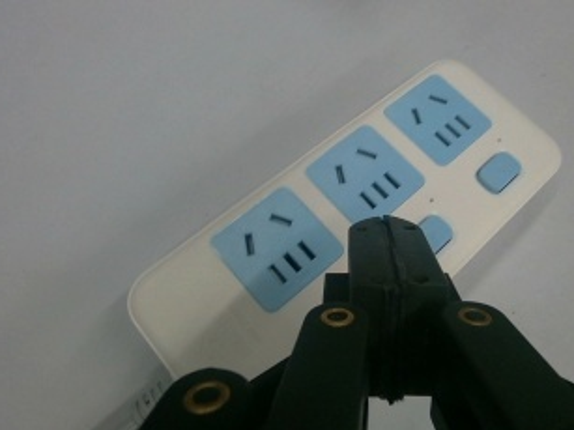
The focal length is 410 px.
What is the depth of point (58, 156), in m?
0.178
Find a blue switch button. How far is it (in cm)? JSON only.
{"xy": [436, 230], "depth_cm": 14.9}
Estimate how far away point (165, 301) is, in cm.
13.1
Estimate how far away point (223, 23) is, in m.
0.215
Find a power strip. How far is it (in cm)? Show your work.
Location: (350, 200)
Endpoints: (167, 365), (518, 114)
Apparent size = sqrt((518 - 167)^2 + (365 - 114)^2) = 432 px
True size ≈ 16.5 cm
Depth = focal length * true size / apparent size = 410 * 16.5 / 432 = 15.7 cm
